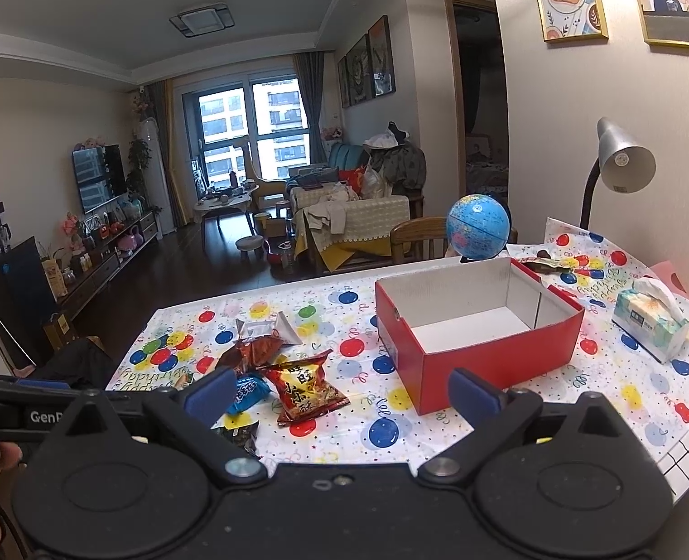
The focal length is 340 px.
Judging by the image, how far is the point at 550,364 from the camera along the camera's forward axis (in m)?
0.442

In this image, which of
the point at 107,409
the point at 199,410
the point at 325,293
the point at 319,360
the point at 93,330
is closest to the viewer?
the point at 107,409

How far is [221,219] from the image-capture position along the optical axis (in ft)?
14.572

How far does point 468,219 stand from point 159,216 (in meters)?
4.707

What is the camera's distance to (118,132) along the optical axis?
3.444 metres

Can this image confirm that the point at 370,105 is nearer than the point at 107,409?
No

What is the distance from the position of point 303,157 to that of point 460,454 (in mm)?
5272

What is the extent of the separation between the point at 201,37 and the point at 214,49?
47.4 cm

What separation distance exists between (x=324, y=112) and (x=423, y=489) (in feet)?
16.917

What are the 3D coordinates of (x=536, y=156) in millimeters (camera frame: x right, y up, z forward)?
(754, 493, 1113)

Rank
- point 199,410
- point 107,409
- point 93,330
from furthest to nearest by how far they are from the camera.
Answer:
point 93,330 > point 199,410 > point 107,409

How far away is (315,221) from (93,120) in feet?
10.722

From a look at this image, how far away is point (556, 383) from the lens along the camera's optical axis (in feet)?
1.404

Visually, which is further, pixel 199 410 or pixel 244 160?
pixel 244 160

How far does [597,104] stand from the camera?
2.397 feet

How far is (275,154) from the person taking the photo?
484.4cm

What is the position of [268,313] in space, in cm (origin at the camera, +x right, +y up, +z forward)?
(-16.3, -7.2, 70.9)

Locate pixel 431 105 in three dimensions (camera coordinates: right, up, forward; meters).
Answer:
(0.605, 1.225, 2.085)

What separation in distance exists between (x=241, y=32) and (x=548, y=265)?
4334mm

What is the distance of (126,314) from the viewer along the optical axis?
7.546 ft

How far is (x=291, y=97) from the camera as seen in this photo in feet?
14.803

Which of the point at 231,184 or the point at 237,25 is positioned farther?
the point at 231,184

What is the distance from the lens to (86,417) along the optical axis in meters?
0.064
